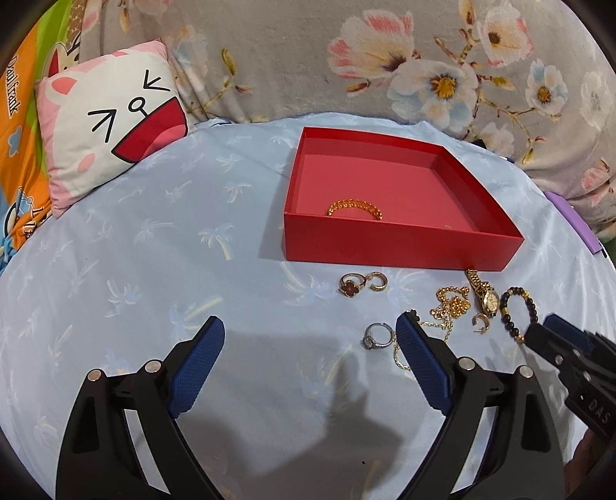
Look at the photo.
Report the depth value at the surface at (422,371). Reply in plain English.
The depth of the surface at (422,371) is 7.8 centimeters.
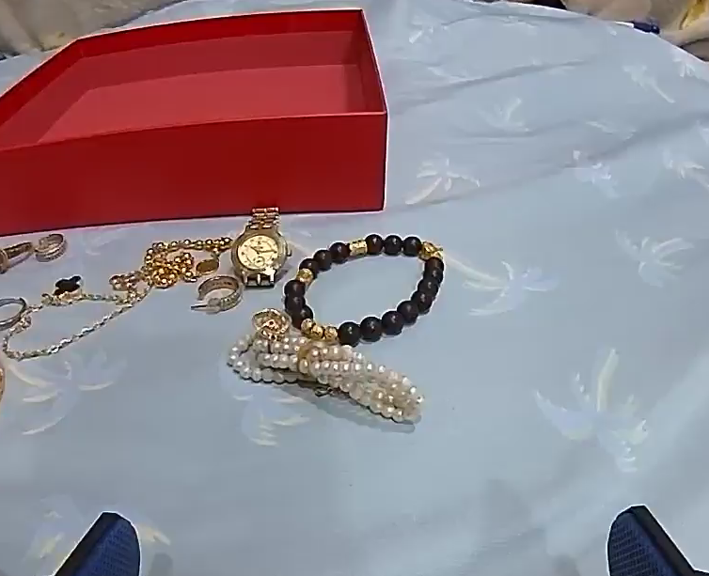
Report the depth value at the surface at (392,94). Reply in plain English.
The depth of the surface at (392,94) is 40.1 centimeters.
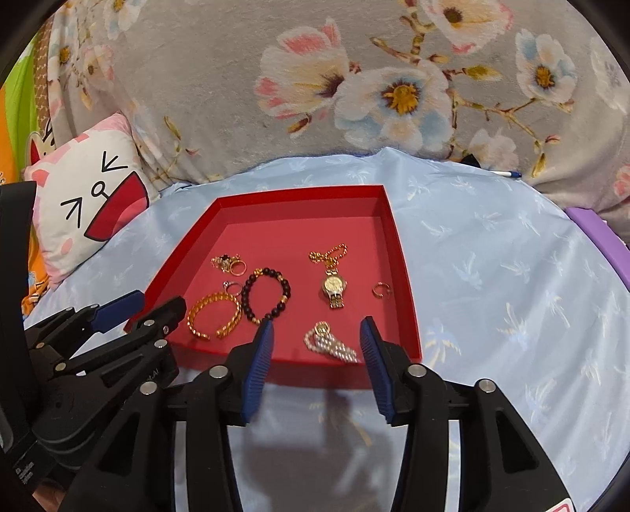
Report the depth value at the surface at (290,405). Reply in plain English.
The depth of the surface at (290,405) is 16.1 centimeters.
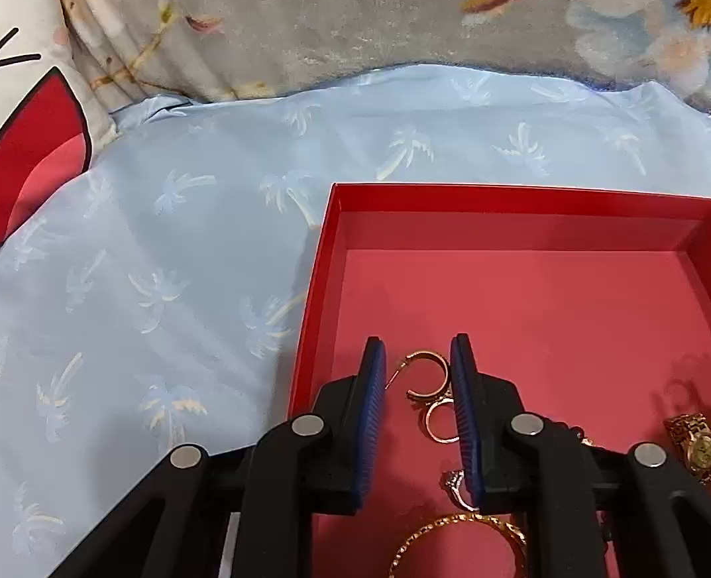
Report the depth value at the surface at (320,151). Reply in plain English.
The depth of the surface at (320,151) is 28.2 centimeters.
